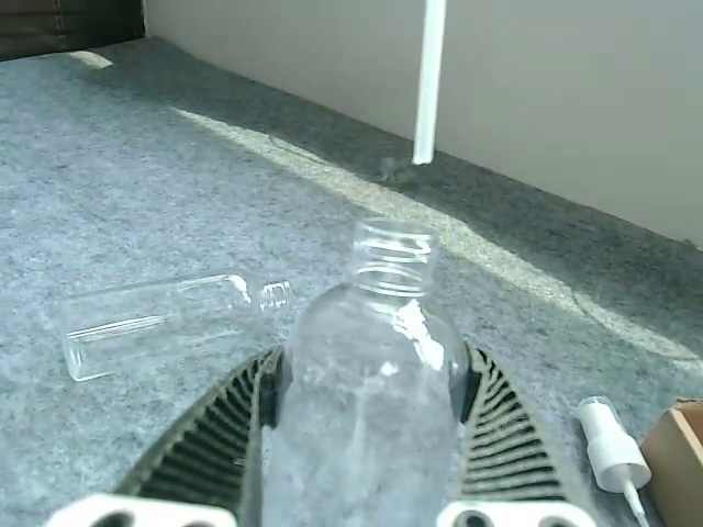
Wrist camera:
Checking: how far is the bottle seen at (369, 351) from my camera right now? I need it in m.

0.097

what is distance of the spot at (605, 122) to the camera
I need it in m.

0.403

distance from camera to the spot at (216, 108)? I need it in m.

0.519

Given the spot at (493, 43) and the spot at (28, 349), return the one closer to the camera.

spot at (28, 349)

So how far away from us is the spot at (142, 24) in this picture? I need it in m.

0.659

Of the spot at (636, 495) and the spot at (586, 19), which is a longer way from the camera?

spot at (586, 19)

